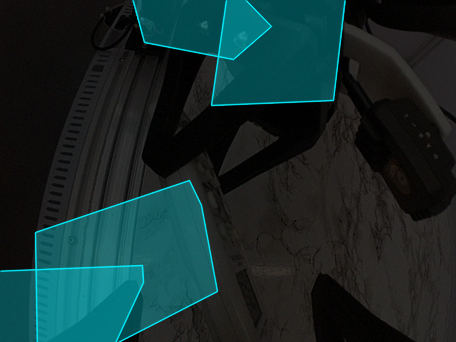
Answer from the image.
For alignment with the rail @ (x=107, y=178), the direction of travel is left.
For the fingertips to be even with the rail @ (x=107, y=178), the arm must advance 0.187m.
